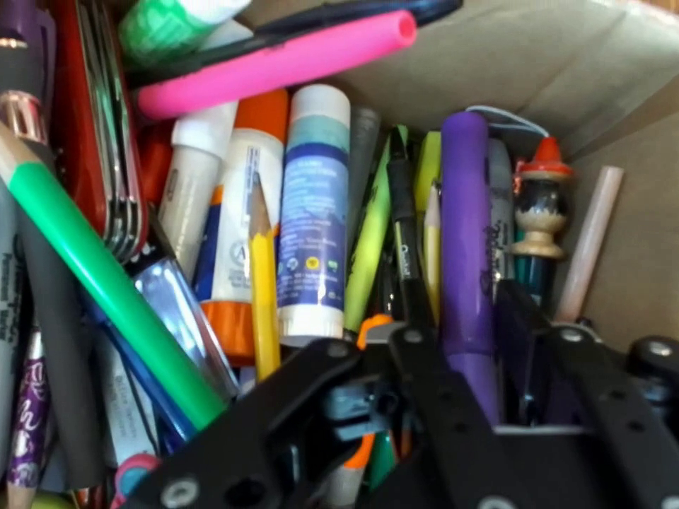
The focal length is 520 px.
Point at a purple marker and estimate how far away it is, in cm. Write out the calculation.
Position in the image: (465, 233)
Endpoints: (441, 270), (491, 267)
Size in pixels = sqrt((491 - 441)^2 + (270 - 267)^2) = 50 px
Real size ≈ 1.7 cm
Distance = focal length * real size / size in pixels = 520 * 1.7 / 50 = 17.7 cm
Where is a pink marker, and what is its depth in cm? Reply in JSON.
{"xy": [281, 63], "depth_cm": 13.1}
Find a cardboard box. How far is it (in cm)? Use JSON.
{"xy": [653, 233], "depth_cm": 15.6}
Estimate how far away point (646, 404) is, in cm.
9.4
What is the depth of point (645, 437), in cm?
8.4
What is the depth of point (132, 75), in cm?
16.9
